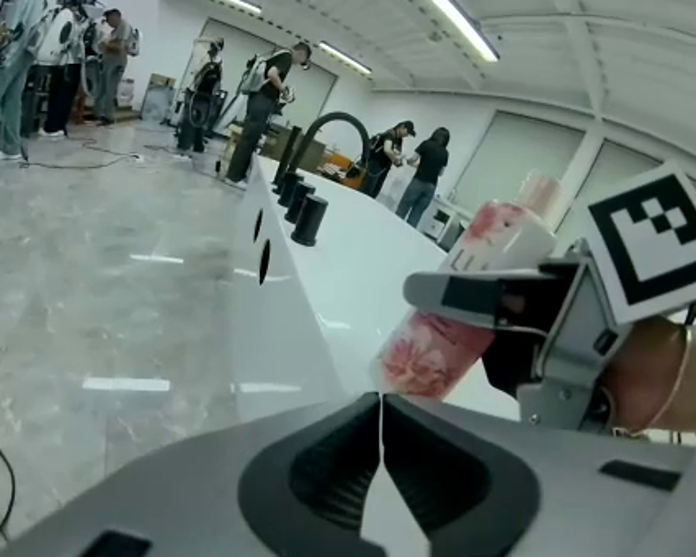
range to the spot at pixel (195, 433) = 0.58 m
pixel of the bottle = (430, 352)
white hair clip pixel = White hair clip not found
